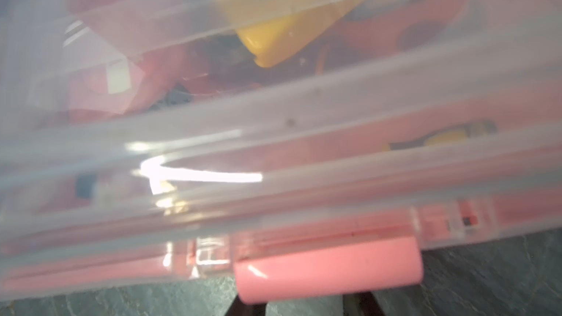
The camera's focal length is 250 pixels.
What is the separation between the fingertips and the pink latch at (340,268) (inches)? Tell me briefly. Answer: About 1.7 in straight-line.
